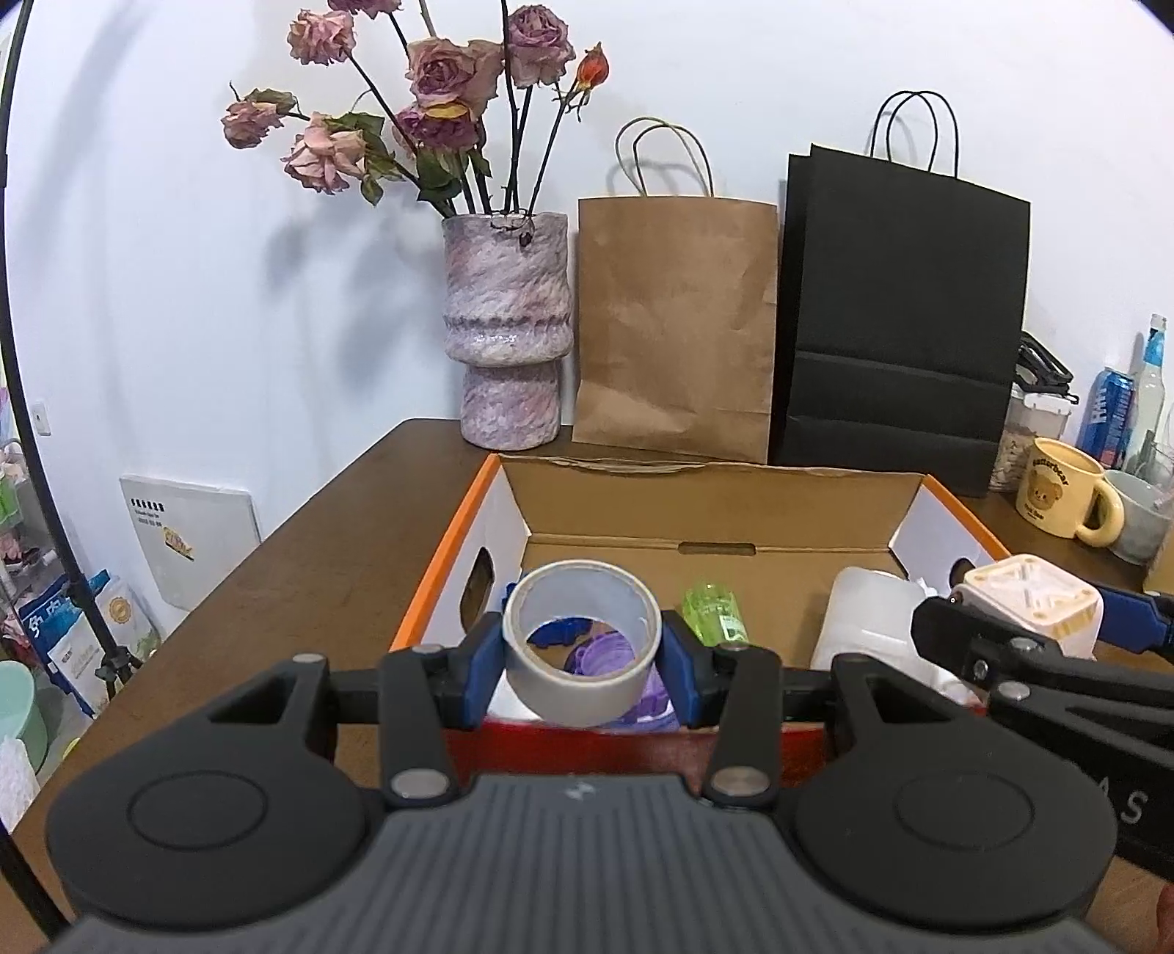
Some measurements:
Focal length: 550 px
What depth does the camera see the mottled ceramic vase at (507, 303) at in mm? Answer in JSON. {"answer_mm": 491}
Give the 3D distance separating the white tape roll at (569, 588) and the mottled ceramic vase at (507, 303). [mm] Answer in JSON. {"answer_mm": 392}
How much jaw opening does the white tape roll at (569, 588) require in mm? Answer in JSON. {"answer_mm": 40}
